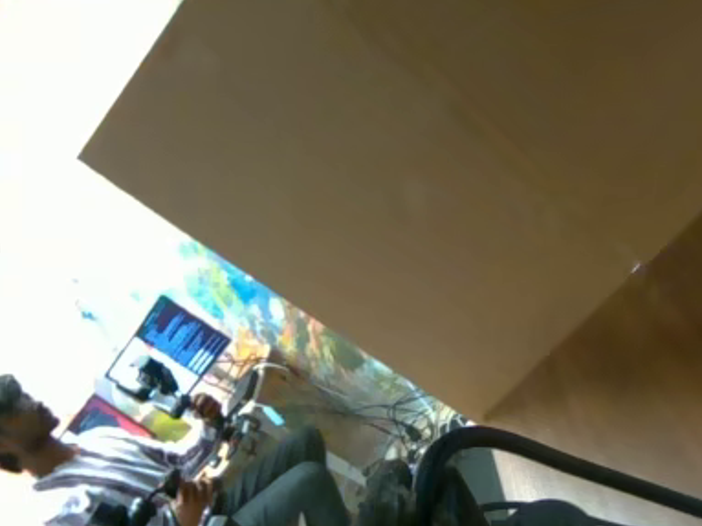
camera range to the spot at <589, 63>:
31.6 in
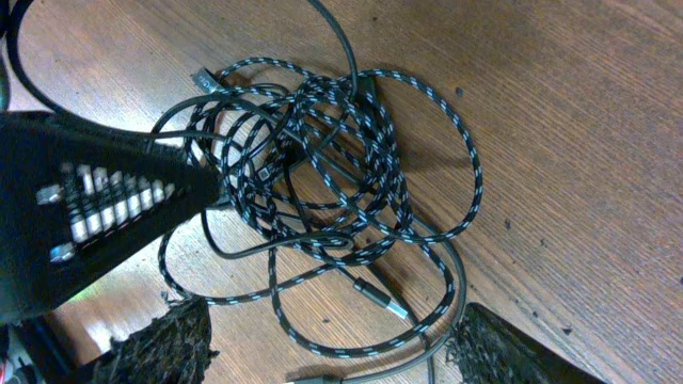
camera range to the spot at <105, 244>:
5.2 in
